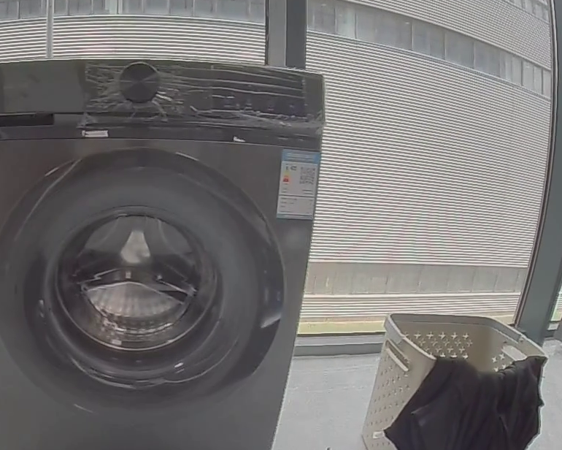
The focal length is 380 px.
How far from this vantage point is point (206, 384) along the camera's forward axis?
2.148ft

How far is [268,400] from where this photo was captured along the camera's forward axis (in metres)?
0.709

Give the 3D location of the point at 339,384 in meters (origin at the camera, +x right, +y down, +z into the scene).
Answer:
(0.221, 0.532, 1.278)

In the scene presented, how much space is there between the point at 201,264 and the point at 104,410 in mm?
333

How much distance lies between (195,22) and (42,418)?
120.7 cm

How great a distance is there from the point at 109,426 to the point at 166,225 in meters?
0.404

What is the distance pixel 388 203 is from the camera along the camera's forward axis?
1.530 metres

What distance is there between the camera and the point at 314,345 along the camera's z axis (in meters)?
1.456

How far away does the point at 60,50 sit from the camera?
3.322 feet

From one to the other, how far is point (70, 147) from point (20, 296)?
0.251 meters

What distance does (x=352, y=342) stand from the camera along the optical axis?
1531mm

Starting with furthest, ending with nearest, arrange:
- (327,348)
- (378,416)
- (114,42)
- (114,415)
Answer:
1. (327,348)
2. (114,42)
3. (378,416)
4. (114,415)

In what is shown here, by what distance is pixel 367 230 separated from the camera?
1517 mm

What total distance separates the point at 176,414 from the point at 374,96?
124.9 cm

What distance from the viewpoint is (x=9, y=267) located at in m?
0.466

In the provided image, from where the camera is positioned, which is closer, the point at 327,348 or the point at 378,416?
the point at 378,416

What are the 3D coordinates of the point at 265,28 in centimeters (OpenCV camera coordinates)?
(-1.9, -65.2, 123.9)

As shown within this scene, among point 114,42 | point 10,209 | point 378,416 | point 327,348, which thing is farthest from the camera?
point 327,348

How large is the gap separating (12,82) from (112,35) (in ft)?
2.425

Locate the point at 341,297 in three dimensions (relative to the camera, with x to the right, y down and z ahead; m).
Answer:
(0.246, 0.279, 1.539)

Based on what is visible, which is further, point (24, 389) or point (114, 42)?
point (114, 42)

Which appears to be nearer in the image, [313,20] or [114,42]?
[114,42]

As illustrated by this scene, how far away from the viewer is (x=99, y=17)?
3.415 ft
